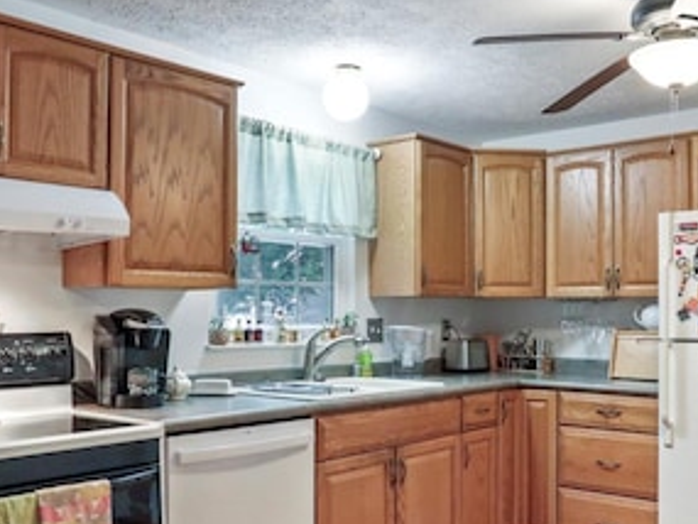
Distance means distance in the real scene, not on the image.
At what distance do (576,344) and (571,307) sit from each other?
21 centimetres

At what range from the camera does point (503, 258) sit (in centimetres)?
425

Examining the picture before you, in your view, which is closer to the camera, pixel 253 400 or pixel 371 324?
pixel 253 400

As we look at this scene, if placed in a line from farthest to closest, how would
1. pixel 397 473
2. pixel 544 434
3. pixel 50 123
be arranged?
pixel 544 434 > pixel 397 473 > pixel 50 123

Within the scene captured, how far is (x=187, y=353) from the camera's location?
10.8 feet

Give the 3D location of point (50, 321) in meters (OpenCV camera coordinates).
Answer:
(-1.04, 0.22, 2.82)

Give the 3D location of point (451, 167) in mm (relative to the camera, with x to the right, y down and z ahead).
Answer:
(549, -490, 4210)

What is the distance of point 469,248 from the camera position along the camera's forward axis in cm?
429

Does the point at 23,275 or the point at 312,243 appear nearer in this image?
the point at 23,275

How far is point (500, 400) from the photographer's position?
3.72 metres

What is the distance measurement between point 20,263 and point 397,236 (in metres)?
1.87

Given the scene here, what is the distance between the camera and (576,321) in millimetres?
4378

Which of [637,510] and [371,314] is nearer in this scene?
[637,510]

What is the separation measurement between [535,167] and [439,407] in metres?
1.59

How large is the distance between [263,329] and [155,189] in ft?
3.20

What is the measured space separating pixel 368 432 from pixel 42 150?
1.50 metres

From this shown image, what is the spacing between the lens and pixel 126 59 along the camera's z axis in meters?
2.78

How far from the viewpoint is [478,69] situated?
11.5ft

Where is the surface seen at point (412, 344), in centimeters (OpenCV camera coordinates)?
(35, 45, 423)

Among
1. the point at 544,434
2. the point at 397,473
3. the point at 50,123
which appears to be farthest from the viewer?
the point at 544,434

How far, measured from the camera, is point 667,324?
3244 mm

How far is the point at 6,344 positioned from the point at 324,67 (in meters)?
1.75

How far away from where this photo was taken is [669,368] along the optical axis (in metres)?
3.23
